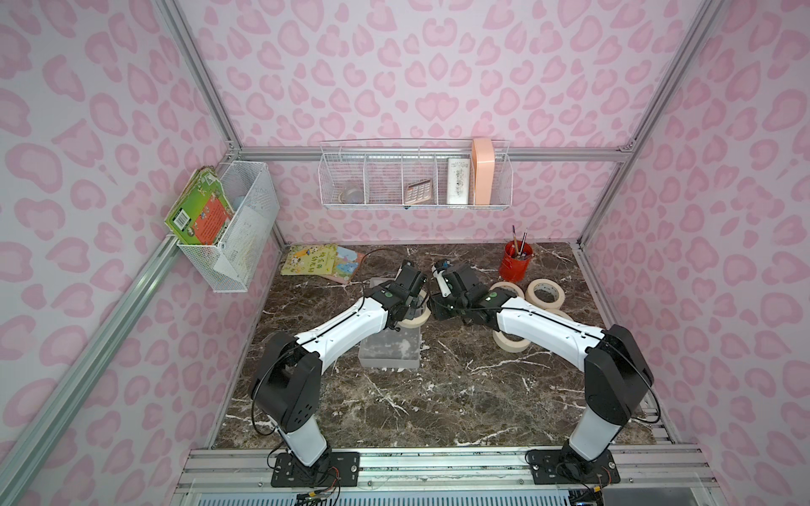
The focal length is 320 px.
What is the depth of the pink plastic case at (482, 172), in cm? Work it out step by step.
Edges: (482, 138), (482, 205)
True span: about 18.3 cm
Span in pixels = 205 - 138 = 67 px
Distance from the camera = focal length * true span / span in pixels = 320 * 18.3 / 67 = 87.4 cm
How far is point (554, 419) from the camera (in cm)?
82.5
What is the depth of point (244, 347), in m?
1.016
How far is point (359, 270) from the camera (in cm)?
115.9
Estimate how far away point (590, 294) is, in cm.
108.1
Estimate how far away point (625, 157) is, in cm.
96.9
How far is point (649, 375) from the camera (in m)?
0.492
